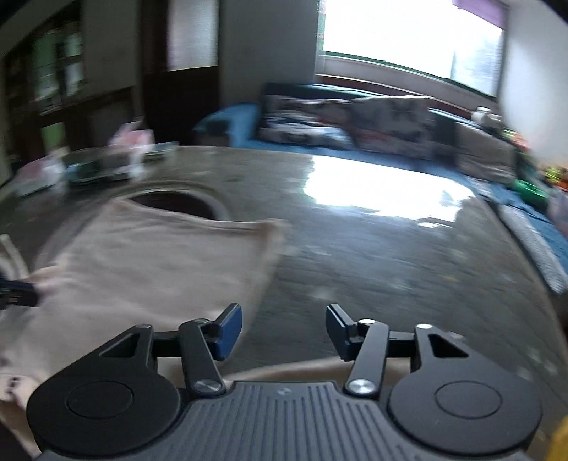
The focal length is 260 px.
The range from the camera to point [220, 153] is 545 millimetres.
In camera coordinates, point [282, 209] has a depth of 371 millimetres.
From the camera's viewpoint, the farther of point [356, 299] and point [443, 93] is point [443, 93].
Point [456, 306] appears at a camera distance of 241 millimetres.
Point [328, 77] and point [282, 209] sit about 2169 millimetres from each other.
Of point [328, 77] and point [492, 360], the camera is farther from point [328, 77].
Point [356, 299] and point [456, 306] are 121 millimetres apart.
